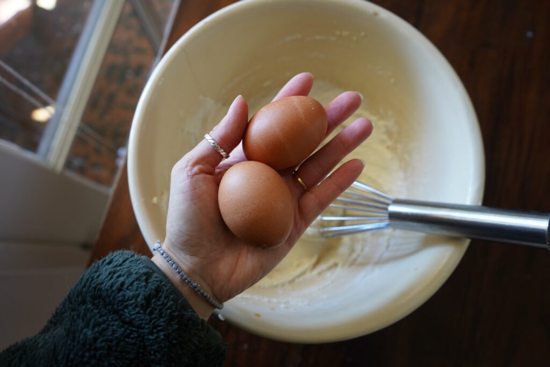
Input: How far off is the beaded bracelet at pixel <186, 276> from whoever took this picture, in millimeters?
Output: 313 millimeters.
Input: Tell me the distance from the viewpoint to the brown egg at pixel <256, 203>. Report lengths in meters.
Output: 0.312 meters.
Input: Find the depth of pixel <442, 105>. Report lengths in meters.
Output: 0.375 meters.
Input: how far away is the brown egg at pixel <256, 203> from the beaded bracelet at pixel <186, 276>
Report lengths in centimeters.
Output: 6.1 centimeters.
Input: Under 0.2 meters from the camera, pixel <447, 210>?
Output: Nope.
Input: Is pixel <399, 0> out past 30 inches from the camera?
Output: Nope.
